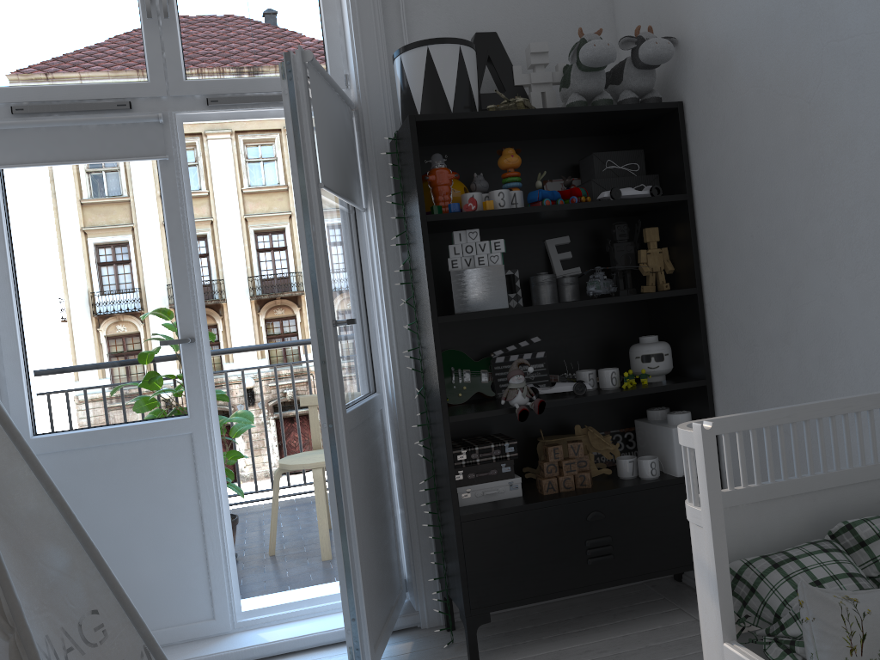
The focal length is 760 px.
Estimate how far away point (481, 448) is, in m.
2.473
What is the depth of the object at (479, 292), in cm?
242.3
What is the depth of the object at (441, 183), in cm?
238.3
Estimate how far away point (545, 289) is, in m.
2.591
